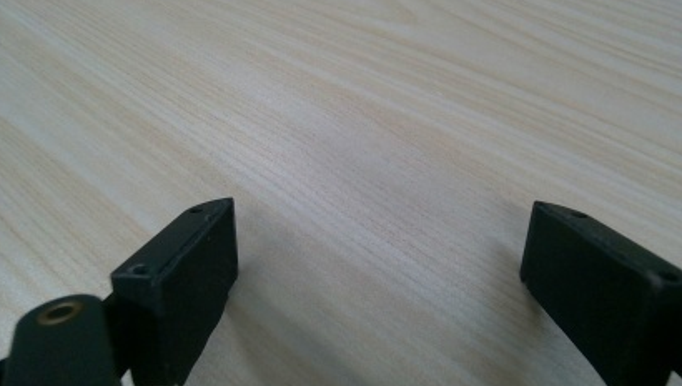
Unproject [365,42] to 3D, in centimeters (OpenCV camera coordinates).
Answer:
(1.0, -6.4, 15.2)

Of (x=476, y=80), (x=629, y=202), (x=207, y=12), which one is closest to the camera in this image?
(x=629, y=202)

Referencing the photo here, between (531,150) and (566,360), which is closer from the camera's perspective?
(566,360)

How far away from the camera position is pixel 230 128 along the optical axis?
0.433ft

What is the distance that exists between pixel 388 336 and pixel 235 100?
0.327ft

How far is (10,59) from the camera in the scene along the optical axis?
0.15 metres

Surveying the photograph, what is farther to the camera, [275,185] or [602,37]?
[602,37]

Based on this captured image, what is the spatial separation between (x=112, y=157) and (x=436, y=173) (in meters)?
0.11

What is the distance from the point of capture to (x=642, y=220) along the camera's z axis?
0.366 feet

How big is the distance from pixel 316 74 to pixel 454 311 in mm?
100

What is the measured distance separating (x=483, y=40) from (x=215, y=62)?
11.2cm

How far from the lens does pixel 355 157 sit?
125mm

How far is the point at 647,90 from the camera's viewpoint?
0.14 metres

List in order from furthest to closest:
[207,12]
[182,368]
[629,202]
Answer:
[207,12]
[629,202]
[182,368]

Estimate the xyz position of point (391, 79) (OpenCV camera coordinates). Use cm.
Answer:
(2.0, -4.5, 14.2)

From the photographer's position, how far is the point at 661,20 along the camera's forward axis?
0.16m

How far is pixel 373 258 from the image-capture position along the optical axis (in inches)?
4.25

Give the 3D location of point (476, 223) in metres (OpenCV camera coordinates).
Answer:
(0.042, 0.010, 0.112)

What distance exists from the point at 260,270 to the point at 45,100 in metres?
0.11

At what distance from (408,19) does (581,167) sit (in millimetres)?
93

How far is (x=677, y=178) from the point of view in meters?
0.12

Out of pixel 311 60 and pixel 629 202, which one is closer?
pixel 629 202

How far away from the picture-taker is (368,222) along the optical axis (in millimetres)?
113
